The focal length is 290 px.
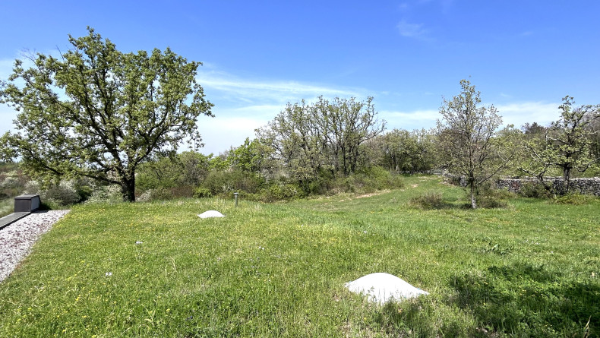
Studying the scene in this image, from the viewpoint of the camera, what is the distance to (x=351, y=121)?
3309cm

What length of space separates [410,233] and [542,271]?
3.99 metres

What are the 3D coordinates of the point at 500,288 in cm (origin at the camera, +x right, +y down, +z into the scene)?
(311, 185, 448)

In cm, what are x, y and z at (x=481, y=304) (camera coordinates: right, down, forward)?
(251, 188, 399)

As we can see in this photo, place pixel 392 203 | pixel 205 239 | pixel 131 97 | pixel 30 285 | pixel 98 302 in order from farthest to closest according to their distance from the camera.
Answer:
pixel 392 203, pixel 131 97, pixel 205 239, pixel 30 285, pixel 98 302

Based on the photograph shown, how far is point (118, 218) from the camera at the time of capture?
11.2 m

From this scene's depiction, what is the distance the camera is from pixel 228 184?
26.1 meters

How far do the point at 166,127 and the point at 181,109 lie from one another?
5.05ft

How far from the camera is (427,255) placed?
6574 millimetres

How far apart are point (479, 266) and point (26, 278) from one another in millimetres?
8567

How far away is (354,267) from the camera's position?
18.7 ft

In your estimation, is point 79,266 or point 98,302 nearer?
point 98,302

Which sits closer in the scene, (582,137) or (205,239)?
(205,239)

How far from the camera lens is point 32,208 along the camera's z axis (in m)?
12.7

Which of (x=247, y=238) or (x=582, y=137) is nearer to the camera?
(x=247, y=238)

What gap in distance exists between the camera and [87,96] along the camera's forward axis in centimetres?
1647

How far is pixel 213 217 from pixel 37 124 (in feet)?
40.9

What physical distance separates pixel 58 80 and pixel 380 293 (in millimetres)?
19409

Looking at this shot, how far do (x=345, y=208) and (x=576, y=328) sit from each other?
17514 millimetres

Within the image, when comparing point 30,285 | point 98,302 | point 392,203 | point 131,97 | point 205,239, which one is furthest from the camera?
point 392,203

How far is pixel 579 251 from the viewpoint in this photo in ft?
24.7

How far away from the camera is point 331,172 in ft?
109

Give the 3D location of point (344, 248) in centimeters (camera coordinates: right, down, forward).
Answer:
(108, 195, 703)
